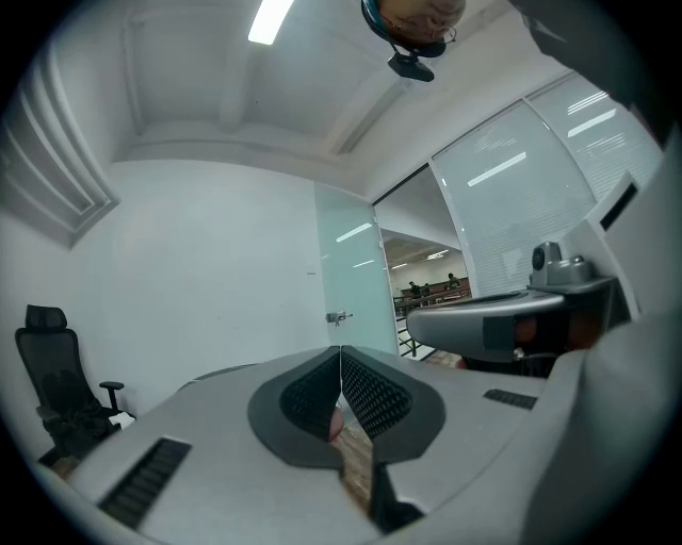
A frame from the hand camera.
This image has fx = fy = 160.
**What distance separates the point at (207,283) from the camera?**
1.00 m.

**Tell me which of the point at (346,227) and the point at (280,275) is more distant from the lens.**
The point at (346,227).

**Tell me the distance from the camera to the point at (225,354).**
0.95 m.

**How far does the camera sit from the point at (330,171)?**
2.19 m.

